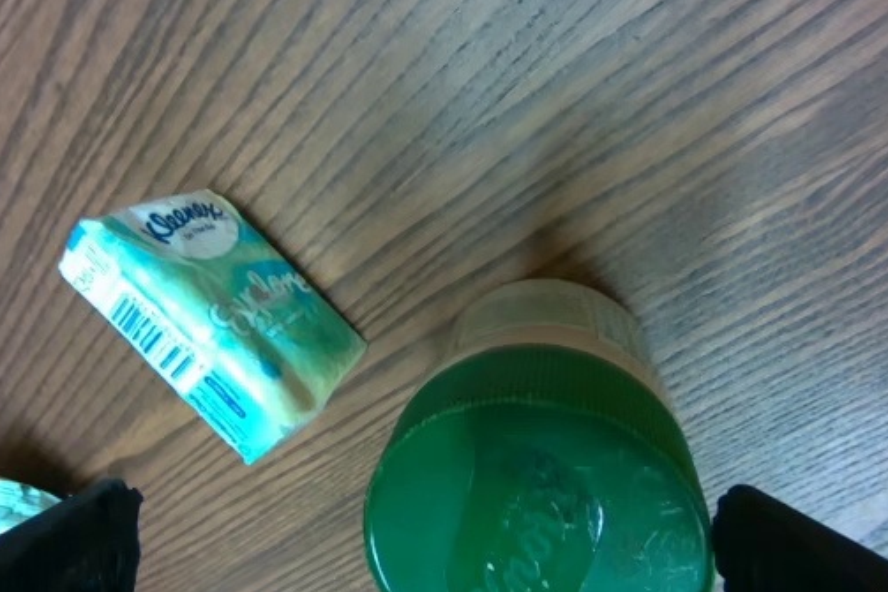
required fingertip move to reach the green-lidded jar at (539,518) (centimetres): 1.7 to the right / 0.6 down / 0.4 forward
